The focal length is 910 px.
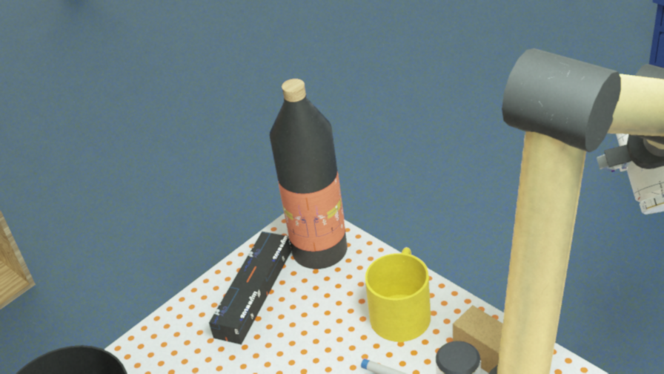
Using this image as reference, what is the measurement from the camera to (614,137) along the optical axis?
2.555m

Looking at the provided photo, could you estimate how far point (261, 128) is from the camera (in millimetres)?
2762

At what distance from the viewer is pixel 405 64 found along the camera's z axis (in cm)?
294.0

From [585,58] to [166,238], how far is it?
1.415 metres

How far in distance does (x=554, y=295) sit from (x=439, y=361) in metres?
0.210

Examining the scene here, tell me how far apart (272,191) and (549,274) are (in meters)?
1.689

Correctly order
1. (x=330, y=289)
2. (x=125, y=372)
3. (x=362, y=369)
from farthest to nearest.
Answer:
(x=330, y=289) > (x=362, y=369) > (x=125, y=372)

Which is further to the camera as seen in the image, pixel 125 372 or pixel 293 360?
pixel 293 360

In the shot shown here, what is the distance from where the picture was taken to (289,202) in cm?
131.3

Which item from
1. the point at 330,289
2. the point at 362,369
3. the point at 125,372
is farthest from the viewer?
the point at 330,289

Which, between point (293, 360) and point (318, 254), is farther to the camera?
point (318, 254)

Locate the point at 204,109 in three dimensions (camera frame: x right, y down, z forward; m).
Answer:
(-0.403, -0.244, 2.869)

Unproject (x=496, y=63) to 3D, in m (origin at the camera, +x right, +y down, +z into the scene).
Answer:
(0.523, -0.392, 2.888)

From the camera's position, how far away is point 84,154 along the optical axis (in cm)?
275.8

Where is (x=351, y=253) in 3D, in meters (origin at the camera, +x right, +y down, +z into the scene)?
(0.030, 0.103, 1.409)

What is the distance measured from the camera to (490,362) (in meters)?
1.194

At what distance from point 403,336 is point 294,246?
0.229m

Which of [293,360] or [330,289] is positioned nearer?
[293,360]

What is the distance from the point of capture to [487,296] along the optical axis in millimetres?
2168

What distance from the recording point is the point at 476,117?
2.691 m

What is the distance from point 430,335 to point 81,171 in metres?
1.693

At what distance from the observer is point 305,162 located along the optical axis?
4.104ft

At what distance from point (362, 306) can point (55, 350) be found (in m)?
0.430
